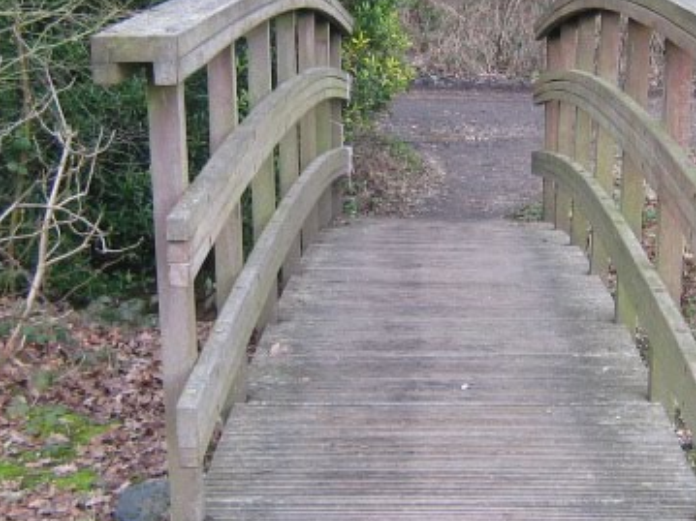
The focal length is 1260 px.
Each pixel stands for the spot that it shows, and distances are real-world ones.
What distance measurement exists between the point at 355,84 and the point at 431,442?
4.72 metres

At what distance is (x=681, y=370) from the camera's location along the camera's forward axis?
3.39 meters

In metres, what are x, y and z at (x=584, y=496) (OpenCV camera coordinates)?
(0.64, 0.64, 3.39)

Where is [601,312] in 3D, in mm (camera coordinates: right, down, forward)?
(1012, 209, 4973)

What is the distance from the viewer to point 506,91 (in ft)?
46.6

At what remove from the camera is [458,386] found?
4.21 metres

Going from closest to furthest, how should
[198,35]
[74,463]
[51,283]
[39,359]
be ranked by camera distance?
[198,35] → [74,463] → [39,359] → [51,283]

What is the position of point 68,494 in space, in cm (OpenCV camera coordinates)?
(-84, 71, 391)

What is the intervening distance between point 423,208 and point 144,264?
9.31ft

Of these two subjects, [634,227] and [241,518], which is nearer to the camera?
[241,518]

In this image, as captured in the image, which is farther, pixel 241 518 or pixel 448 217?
pixel 448 217

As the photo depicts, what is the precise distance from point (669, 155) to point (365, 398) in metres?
1.25

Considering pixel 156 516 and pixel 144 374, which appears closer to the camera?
pixel 156 516

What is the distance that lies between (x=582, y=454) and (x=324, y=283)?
204cm

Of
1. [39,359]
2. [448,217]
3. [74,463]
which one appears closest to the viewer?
[74,463]

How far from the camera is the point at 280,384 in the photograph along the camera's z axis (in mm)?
4225

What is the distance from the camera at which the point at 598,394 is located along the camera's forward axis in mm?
4086

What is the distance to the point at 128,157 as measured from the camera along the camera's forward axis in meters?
6.84

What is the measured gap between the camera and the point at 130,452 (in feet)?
14.0

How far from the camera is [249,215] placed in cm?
691

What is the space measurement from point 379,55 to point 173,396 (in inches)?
213

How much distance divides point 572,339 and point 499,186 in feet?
17.7

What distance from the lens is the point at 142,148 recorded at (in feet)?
22.5
